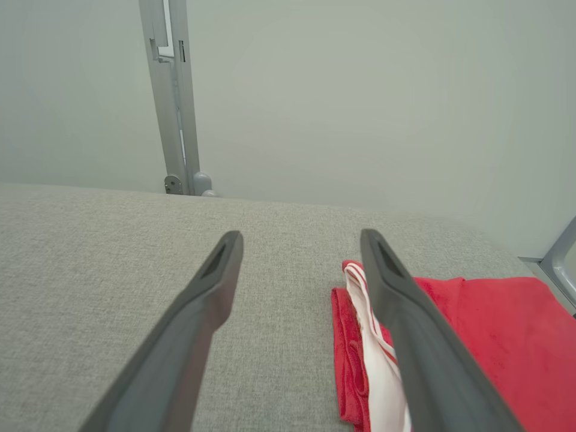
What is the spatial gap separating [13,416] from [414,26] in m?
0.635

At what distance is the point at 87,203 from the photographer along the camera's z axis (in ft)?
1.018

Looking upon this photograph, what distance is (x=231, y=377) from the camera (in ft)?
0.579

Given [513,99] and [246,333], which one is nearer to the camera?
[246,333]

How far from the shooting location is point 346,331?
0.656 ft

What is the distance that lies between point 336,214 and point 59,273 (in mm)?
263

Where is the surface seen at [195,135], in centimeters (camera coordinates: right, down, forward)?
(-18.5, -16.1, 59.1)

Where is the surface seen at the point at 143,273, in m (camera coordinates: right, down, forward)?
(-0.114, 0.045, 0.233)

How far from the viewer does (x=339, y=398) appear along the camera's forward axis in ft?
0.564

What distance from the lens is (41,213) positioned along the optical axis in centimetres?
28.7

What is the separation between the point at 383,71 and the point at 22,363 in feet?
1.920

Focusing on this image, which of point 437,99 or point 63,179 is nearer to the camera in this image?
point 437,99

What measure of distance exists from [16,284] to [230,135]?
440mm

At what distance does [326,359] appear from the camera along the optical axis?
19.3 centimetres

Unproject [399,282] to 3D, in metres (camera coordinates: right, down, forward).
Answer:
(0.031, 0.019, 0.083)

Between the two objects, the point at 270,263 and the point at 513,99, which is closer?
the point at 270,263

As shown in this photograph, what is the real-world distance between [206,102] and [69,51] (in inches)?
9.48

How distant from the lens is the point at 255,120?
22.47 inches

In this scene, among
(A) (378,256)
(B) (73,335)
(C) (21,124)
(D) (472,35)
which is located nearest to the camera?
(A) (378,256)

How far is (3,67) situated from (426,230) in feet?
2.453

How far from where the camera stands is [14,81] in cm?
52.1

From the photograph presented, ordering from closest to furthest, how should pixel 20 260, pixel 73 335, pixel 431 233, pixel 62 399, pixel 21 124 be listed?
pixel 62 399, pixel 73 335, pixel 20 260, pixel 431 233, pixel 21 124

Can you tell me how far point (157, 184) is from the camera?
646 mm
